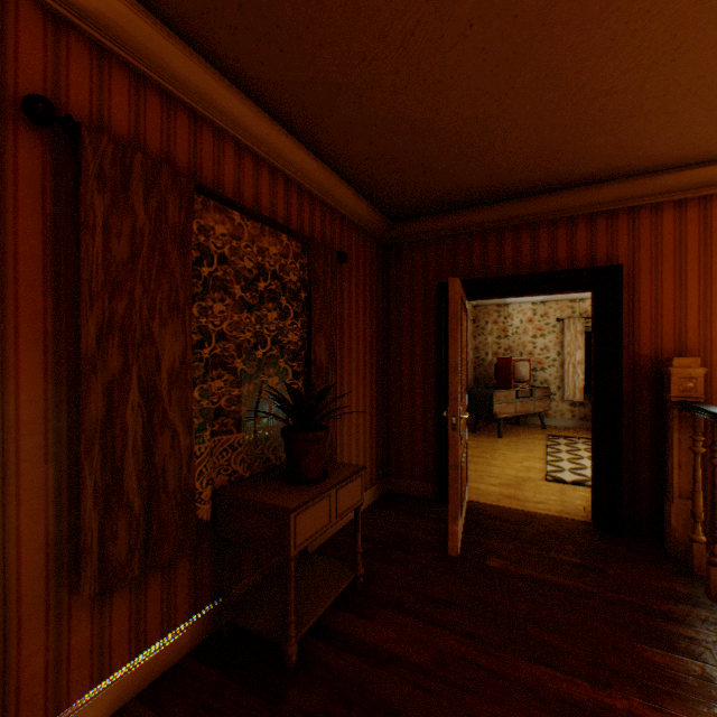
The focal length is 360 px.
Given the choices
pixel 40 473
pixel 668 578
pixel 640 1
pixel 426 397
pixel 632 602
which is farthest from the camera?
pixel 426 397

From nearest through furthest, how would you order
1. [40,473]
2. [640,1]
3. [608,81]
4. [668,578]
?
[40,473] < [640,1] < [608,81] < [668,578]

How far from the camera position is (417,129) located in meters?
2.51

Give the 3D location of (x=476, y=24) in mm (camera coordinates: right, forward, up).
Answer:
(568, 1722, 1606)

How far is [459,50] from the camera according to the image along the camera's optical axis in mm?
1873

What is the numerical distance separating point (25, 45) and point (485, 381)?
30.6 feet

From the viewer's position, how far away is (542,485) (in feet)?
14.8

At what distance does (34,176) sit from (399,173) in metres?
2.52

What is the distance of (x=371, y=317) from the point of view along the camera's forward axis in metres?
3.99

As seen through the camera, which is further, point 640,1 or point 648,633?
point 648,633

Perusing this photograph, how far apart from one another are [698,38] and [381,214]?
2581 millimetres

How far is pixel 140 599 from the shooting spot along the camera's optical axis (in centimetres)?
173

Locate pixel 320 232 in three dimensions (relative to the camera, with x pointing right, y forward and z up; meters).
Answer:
(-0.33, 3.11, 1.09)

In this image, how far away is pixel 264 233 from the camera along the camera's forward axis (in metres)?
2.49

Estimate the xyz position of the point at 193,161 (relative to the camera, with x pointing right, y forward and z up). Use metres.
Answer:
(-0.92, 1.99, 1.09)

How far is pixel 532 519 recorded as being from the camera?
140 inches

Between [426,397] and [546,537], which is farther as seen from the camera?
[426,397]

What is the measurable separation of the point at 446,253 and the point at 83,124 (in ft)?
11.0

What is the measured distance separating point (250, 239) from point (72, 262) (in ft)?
3.54

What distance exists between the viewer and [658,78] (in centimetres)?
206

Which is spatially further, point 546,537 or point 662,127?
point 546,537

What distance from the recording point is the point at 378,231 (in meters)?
4.04

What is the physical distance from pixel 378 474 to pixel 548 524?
69.5 inches
